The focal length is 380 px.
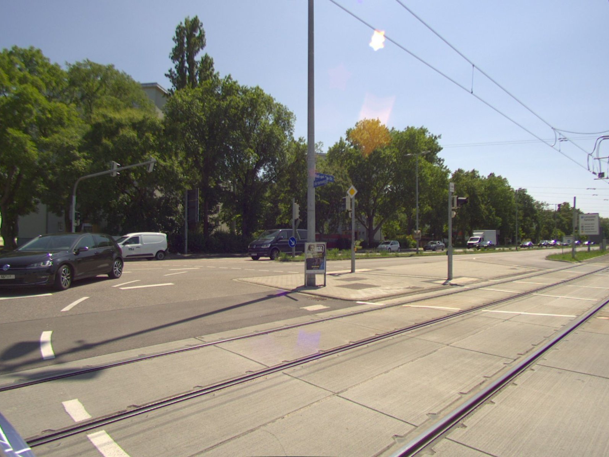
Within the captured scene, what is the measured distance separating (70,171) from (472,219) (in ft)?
248

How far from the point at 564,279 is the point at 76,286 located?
1685 centimetres

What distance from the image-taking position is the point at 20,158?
87.6ft

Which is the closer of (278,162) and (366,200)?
(278,162)

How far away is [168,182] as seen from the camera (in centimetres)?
2876

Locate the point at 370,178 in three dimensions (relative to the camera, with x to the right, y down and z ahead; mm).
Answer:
(9440, -6946, 54837)

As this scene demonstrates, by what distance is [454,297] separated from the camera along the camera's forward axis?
989 cm

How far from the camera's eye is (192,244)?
109 feet

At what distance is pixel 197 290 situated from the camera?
32.9 feet

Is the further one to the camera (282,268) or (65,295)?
(282,268)

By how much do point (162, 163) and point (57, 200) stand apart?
11.3 m

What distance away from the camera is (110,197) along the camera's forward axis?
2719 centimetres

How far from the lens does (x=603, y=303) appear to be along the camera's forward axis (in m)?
9.24

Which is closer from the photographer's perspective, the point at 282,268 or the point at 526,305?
the point at 526,305

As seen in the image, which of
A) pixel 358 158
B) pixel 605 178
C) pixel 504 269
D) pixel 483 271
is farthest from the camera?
pixel 358 158

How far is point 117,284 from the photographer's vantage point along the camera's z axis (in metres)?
10.8

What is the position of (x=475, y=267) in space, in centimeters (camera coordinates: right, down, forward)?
(905, 198, 2035)

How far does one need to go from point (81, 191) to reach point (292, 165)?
736 inches

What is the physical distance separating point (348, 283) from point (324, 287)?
1376 mm

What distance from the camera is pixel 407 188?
188 feet

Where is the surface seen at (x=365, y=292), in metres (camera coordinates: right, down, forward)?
(1.62, 1.66, 10.21)

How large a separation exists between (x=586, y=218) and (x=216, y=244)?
136ft

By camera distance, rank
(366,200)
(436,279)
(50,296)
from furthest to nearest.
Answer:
(366,200) → (436,279) → (50,296)
